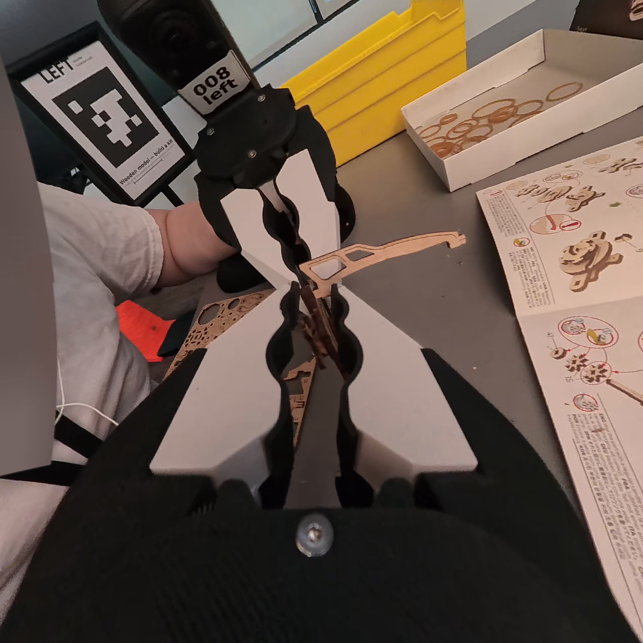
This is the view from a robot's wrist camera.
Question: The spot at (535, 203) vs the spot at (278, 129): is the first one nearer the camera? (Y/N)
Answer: N.

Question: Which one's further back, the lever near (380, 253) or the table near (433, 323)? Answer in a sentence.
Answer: I think the table.

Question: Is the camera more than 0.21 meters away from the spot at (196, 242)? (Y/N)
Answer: Y.

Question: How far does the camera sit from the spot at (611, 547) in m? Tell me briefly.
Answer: About 0.120 meters.

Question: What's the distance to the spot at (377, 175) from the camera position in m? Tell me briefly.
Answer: 0.392 meters, roughly.

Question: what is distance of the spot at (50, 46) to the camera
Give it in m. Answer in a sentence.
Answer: I'd estimate 0.604 meters.

